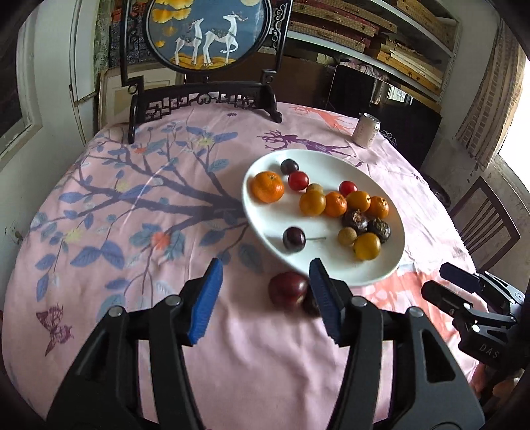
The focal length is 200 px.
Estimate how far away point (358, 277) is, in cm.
21.7
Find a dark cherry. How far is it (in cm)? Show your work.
Location: (293, 237)
Edges: (294, 226), (294, 251)
Size in pixels = 251 - 226 = 25 px
True size ≈ 2.8 cm
Depth = focal length * true size / size in pixels = 200 * 2.8 / 25 = 22.4 cm
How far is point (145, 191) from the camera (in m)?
0.270
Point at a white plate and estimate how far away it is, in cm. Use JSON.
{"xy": [269, 220], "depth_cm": 26.2}
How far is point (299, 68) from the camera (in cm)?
95.5
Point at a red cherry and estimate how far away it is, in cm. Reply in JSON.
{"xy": [298, 181], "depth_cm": 29.6}
